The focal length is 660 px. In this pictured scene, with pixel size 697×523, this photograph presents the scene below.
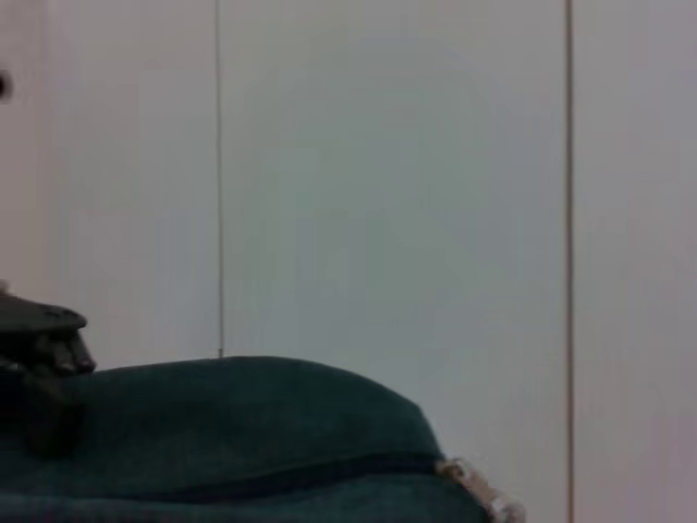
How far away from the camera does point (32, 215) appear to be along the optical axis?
96.5cm

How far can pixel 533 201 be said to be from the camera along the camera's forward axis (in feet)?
1.458

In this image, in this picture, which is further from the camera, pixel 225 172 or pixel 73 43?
pixel 73 43

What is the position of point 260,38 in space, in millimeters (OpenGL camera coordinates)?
(-88, 210, -616)

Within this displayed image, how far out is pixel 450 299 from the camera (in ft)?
1.588

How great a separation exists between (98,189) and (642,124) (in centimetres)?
65.0

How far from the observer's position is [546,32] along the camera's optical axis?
0.434m

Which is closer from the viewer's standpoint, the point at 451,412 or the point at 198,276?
the point at 451,412

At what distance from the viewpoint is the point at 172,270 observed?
2.363ft

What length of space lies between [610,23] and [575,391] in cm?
23.3

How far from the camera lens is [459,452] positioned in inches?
18.94

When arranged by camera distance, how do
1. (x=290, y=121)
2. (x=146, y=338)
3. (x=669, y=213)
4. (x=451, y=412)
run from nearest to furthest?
(x=669, y=213)
(x=451, y=412)
(x=290, y=121)
(x=146, y=338)

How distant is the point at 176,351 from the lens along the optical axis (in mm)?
716

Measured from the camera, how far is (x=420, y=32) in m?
0.497

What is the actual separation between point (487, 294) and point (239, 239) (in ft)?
0.906

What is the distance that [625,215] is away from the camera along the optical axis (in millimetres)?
411

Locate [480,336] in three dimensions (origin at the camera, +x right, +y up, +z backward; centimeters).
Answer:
(8.9, -5.1, -47.0)

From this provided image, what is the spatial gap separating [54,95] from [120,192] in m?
0.215

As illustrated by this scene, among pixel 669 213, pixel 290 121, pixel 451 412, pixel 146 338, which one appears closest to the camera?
pixel 669 213

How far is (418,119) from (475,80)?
53 millimetres

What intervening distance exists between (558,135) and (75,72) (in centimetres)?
66.6

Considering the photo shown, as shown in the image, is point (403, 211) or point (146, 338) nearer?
point (403, 211)

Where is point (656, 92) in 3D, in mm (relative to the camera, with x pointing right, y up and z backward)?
(179, 103, -397)
